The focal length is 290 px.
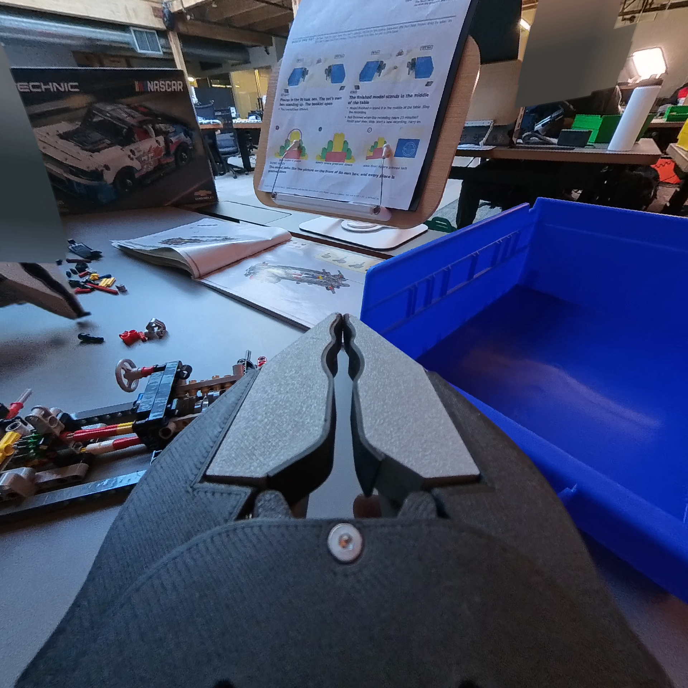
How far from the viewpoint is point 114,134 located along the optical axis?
2.127ft

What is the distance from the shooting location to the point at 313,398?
0.085 metres

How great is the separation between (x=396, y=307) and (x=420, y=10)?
1.464 feet

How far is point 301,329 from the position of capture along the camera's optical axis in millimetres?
313

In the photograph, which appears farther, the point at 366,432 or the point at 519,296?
the point at 519,296

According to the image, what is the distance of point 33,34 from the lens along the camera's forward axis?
477.5 centimetres

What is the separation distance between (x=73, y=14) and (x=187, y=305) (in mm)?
8432

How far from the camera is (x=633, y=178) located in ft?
4.515

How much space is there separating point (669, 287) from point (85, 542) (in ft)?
1.625

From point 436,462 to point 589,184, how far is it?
171.1 cm

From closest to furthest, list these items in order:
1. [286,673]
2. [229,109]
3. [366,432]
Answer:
[286,673] → [366,432] → [229,109]

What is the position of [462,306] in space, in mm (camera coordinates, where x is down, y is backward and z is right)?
(-38, -293, 120)

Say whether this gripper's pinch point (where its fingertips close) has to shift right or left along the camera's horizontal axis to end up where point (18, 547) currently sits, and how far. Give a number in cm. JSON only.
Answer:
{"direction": "left", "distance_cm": 17.7}

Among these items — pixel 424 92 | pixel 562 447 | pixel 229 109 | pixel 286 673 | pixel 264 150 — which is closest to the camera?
pixel 286 673

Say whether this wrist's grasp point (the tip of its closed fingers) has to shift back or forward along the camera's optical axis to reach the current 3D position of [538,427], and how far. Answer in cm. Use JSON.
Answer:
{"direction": "forward", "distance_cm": 5.7}

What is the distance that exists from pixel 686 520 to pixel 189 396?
0.302m

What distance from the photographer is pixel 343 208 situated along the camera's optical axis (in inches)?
16.95

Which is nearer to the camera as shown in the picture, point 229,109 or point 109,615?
point 109,615

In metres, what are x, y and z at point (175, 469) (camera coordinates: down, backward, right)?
(0.028, -0.065, -0.038)

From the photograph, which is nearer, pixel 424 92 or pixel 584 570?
pixel 584 570

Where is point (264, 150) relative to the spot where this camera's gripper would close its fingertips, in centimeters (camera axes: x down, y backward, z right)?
(-32.4, -35.2, -13.8)

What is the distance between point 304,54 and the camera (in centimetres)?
45.6

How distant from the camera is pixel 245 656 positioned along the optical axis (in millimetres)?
38

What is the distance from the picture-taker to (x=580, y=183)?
1.245m

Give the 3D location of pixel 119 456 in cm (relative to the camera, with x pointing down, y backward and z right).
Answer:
(7.7, -19.9, -15.5)

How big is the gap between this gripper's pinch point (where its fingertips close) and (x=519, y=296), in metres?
0.296

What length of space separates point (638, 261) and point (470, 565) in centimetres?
38.0
